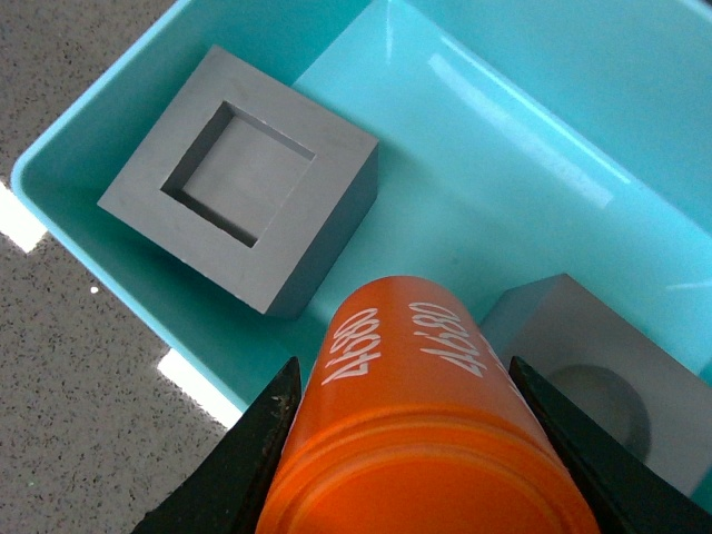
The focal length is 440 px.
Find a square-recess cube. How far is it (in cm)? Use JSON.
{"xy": [250, 183], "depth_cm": 20.9}
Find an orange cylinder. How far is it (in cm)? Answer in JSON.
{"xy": [416, 436], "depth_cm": 6.0}
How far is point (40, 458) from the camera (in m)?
0.261
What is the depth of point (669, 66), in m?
0.203
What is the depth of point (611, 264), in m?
0.264
